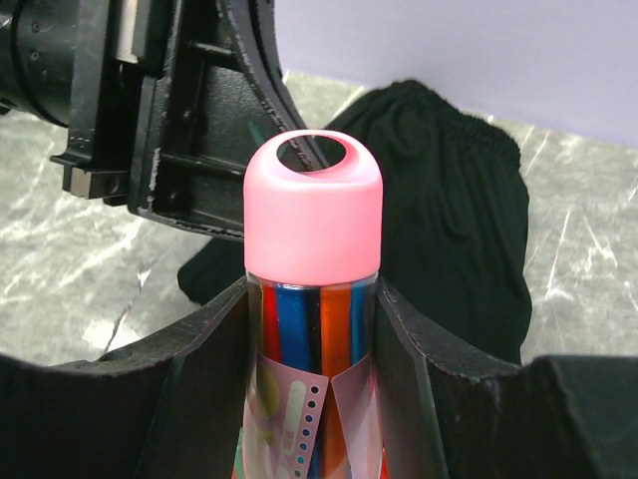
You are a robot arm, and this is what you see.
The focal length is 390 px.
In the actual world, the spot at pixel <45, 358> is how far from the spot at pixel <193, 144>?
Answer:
27.2 centimetres
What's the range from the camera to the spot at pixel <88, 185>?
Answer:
12.5 centimetres
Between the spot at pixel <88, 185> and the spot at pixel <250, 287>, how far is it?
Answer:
6.3 centimetres
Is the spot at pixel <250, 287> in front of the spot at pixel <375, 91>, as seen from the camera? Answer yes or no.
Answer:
yes
